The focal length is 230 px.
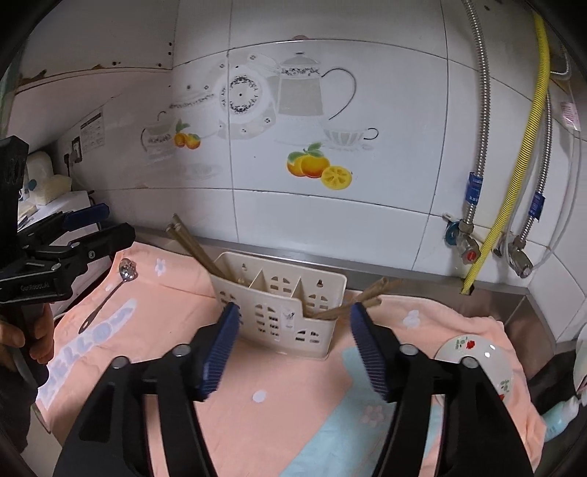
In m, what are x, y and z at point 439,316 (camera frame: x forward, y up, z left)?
(0.342, -0.125, -0.271)

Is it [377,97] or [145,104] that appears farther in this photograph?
[145,104]

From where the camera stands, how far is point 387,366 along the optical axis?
7.2cm

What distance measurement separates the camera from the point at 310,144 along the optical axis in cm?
30.4

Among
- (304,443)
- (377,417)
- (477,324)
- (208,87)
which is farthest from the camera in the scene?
(477,324)

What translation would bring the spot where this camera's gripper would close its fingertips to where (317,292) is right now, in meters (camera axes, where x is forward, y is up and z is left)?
(0.209, -0.029, -0.036)

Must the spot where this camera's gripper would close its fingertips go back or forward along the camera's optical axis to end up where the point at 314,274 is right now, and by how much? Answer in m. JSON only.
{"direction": "forward", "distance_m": 0.195}

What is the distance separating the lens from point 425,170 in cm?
27.4

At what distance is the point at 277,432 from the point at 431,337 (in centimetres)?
31.8

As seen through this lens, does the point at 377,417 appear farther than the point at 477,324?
No

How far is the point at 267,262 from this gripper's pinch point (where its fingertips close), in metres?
0.22

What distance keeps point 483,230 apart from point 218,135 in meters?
0.48

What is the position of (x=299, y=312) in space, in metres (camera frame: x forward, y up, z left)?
(0.284, -0.081, -0.009)

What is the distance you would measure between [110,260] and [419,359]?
735 mm

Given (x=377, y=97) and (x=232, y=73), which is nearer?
(x=377, y=97)

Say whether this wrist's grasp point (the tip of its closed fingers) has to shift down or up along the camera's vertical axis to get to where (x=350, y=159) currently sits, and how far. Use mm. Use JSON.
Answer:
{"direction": "up", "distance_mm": 166}

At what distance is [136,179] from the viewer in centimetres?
42.6

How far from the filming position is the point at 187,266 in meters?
0.45

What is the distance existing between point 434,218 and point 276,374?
352mm

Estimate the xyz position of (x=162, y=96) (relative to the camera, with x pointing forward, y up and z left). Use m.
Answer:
(0.304, 0.293, 0.248)

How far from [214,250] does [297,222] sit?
0.17 m

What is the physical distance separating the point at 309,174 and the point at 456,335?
0.40m

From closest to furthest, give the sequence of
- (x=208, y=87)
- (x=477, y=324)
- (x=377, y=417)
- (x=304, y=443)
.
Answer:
(x=304, y=443) → (x=377, y=417) → (x=208, y=87) → (x=477, y=324)

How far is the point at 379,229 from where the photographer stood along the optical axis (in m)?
0.34

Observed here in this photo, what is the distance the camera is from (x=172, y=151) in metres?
0.36

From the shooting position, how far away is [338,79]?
9.48 inches

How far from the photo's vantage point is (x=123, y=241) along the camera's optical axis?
0.413ft
